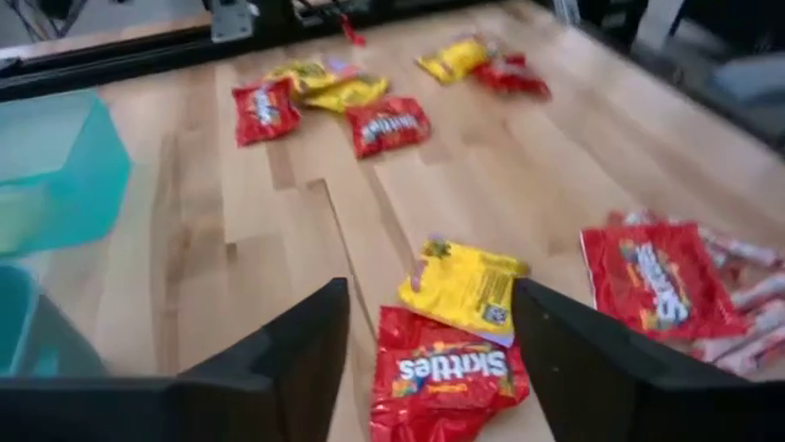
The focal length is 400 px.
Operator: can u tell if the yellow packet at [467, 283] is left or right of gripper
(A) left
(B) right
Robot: (B)
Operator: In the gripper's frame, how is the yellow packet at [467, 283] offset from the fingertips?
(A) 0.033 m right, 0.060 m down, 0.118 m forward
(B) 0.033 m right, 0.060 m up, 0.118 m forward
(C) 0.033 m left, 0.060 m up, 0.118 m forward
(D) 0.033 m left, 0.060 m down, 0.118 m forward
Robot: (A)
